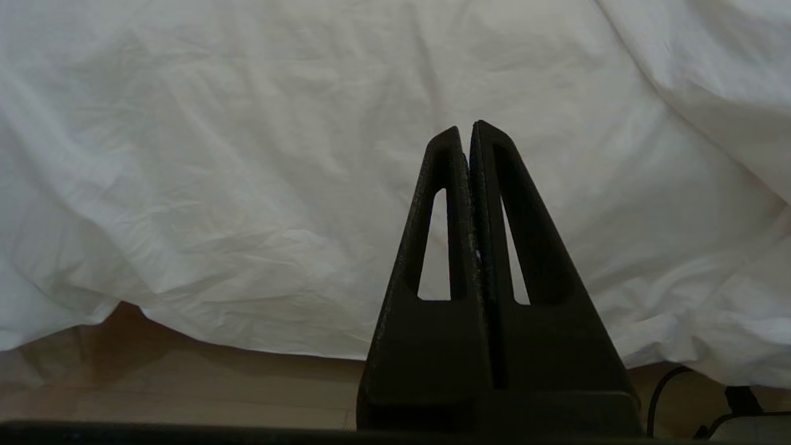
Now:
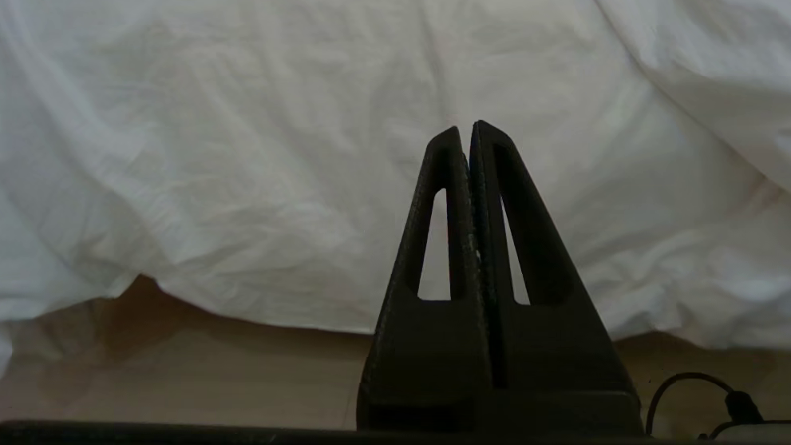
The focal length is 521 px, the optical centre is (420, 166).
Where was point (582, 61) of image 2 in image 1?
[589, 78]
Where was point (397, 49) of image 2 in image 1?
[390, 66]
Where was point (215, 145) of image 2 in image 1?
[197, 169]
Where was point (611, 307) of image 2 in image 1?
[621, 336]
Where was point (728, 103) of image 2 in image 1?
[750, 127]
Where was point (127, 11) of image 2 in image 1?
[100, 26]
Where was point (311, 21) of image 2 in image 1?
[297, 37]
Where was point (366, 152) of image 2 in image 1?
[358, 176]
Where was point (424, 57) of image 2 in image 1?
[419, 74]
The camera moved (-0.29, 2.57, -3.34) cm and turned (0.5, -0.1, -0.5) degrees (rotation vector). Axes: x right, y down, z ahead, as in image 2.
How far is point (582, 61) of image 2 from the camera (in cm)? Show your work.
Same point in image 1: (589, 78)
Lens distortion: small
With the camera's turn undone = (589, 78) rotated by (-0.5, 0.1, 0.5) degrees = (591, 84)
Parallax in y = 84 - 61 = 23 px
Pixels from centre = 84 - 166 = -82 px
Depth = (focal length * move down - pixels from centre * move ahead) / parallax = (521 * 2.57 - (-82) * (-3.34)) / 23 = (1338.97 - 273.88) / 23 = 1065.09 / 23 = 46.3 cm
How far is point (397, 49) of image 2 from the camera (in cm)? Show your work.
Same point in image 1: (390, 66)
Lens distortion: small
With the camera's turn undone = (390, 66) rotated by (-0.5, 0.1, 0.5) degrees = (392, 70)
Parallax in y = 70 - 49 = 21 px
Pixels from centre = 70 - 166 = -96 px
Depth = (focal length * move down - pixels from centre * move ahead) / parallax = (521 * 2.57 - (-96) * (-3.34)) / 21 = (1338.97 - 320.64) / 21 = 1018.33 / 21 = 48.5 cm
